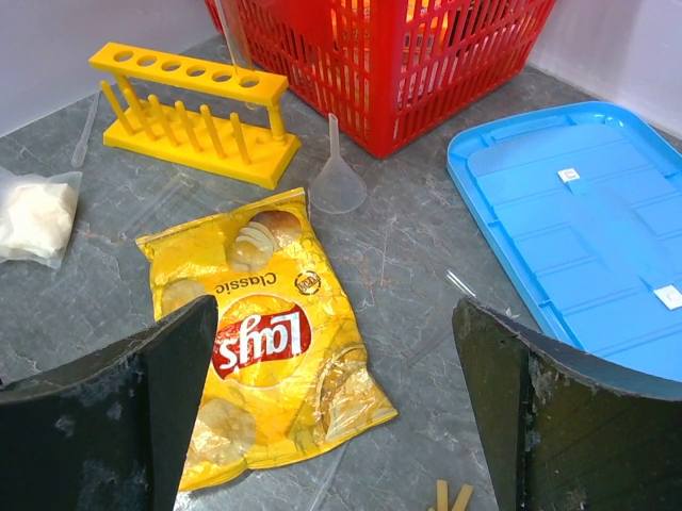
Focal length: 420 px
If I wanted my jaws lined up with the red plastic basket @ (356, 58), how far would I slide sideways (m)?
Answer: right 0.022
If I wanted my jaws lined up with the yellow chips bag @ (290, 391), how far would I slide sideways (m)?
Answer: left 0.037
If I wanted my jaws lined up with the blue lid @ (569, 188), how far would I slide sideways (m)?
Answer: right 0.249
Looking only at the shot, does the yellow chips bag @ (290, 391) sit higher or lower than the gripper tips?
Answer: lower
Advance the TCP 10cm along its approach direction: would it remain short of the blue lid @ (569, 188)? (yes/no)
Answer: yes
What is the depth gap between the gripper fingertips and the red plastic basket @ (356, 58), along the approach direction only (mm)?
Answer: 304
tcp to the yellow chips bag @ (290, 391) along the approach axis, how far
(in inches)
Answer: 1.9
